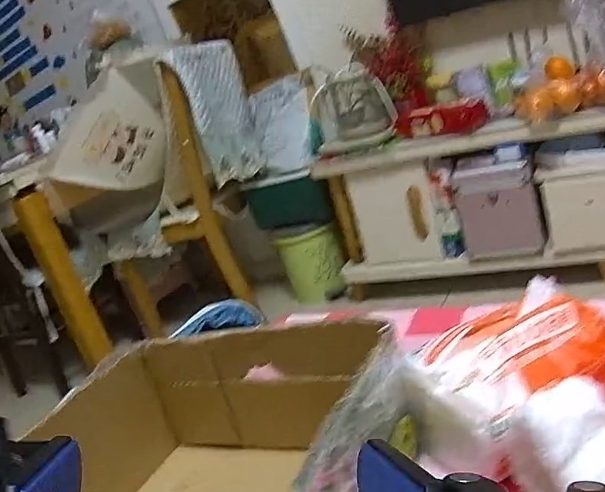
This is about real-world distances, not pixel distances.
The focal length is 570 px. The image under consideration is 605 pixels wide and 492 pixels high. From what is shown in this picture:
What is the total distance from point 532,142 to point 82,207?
4.199 ft

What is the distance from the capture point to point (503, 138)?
1261 mm

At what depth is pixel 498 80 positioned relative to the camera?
139.2 centimetres

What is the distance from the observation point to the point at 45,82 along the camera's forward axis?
7.791 ft

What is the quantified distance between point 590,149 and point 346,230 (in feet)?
2.298

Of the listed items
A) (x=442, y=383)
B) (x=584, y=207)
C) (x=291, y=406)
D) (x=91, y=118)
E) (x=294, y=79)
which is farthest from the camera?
(x=294, y=79)

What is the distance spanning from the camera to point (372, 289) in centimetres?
166.2

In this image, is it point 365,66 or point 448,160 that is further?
point 365,66

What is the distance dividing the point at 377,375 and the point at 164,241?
1.454 meters

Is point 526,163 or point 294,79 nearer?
point 526,163

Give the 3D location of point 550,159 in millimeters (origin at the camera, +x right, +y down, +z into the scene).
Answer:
(586, -212, 1265)

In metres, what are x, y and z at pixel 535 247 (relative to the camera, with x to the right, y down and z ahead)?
(0.556, -0.008, 1.302)

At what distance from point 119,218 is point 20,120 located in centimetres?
129.9

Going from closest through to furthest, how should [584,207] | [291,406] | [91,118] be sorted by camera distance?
[291,406] → [584,207] → [91,118]

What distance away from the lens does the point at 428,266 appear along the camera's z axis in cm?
147.4

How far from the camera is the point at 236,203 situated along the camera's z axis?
1.754 meters

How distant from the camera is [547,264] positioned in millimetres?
1296

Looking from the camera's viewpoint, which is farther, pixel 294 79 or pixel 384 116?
pixel 294 79

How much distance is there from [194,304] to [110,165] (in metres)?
0.721

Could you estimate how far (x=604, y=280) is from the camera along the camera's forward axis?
1270 millimetres

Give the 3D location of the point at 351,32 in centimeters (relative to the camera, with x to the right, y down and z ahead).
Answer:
(15.8, -62.8, 162.9)

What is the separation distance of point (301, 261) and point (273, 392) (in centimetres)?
133.4

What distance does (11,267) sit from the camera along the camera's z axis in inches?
60.04
